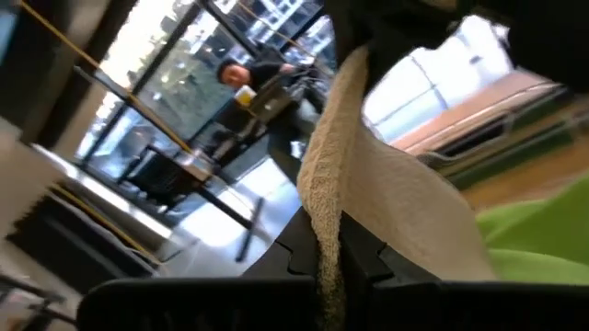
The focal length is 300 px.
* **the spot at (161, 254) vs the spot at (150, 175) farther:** the spot at (161, 254)
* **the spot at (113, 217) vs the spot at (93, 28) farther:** the spot at (113, 217)
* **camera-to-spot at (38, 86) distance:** 3.2 metres
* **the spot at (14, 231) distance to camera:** 3.3 metres
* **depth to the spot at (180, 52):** 3.0 metres
